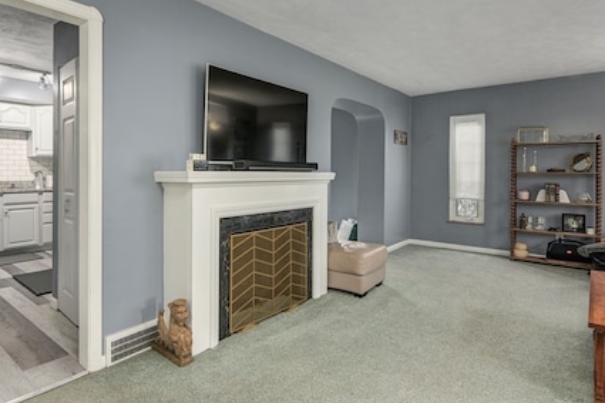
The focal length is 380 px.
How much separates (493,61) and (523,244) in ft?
8.85

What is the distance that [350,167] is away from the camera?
6405 mm

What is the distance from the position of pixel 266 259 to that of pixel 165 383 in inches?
48.4

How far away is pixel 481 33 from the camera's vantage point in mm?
3569

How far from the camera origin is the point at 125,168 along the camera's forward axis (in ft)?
8.14

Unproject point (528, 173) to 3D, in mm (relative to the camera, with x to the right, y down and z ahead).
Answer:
(3214, -434, 5465)

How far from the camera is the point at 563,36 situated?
3.67 metres

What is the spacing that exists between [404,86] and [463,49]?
5.99 feet

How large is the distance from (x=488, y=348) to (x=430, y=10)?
8.66 feet

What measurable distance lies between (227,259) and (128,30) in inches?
69.2

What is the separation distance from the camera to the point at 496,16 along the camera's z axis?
10.4ft

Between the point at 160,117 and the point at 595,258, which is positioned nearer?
the point at 160,117

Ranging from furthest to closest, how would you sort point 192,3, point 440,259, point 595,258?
point 440,259
point 595,258
point 192,3

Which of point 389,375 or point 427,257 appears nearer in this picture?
point 389,375

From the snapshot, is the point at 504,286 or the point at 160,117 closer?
the point at 160,117

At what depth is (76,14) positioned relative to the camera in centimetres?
213

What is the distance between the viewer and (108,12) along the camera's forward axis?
2296 millimetres

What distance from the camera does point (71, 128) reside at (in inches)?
115

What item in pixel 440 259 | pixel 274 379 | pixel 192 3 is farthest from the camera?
pixel 440 259

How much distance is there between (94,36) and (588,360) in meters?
3.82

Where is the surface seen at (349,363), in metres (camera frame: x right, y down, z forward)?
(0.30, 1.04, 2.56)

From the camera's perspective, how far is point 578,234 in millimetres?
5227

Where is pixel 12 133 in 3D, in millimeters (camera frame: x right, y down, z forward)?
(-4650, -1108, 5756)
